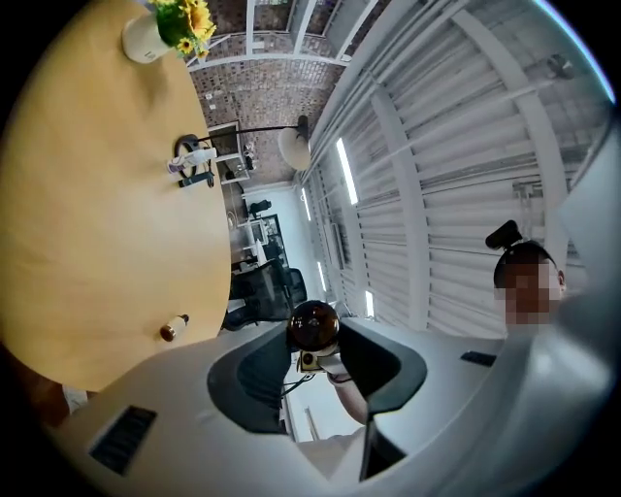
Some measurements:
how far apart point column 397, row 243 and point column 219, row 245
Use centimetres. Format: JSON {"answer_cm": 279.8}
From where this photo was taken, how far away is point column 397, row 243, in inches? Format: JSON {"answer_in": 100.8}
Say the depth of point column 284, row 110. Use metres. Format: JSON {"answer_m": 2.201}
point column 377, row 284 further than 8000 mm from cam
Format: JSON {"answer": false}
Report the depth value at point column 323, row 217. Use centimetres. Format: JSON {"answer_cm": 485.2}
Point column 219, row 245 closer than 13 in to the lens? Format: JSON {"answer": false}
